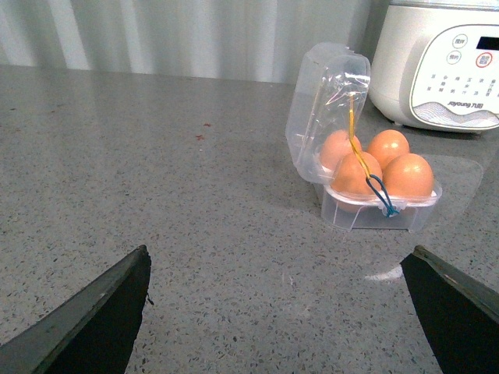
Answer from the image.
**How far is it, along the gripper's heading, from the fingertips to the egg @ (388, 144) in mm? Roughly is fine.**
~200 mm.

**What lateral correction lines the TCP up with the egg @ (388, 144) in mm? Roughly is fine.**
Right by 124 mm.

